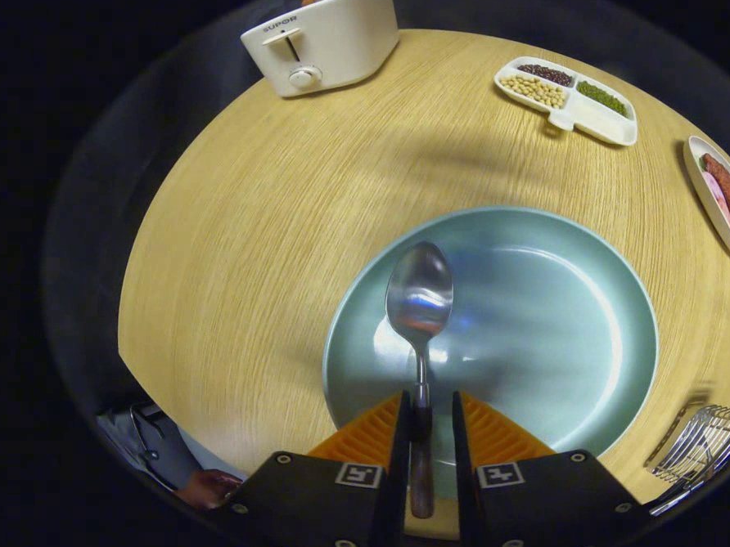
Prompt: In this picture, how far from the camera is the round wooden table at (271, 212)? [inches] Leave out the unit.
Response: 8.3

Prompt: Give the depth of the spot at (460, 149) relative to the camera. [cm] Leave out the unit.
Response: 18.6

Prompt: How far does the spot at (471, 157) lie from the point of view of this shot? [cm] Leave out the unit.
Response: 18.2

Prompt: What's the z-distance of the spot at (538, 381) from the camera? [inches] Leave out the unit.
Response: 5.0

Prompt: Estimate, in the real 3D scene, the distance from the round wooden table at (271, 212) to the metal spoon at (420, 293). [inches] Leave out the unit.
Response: 5.9

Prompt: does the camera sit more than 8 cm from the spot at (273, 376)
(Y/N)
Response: Y

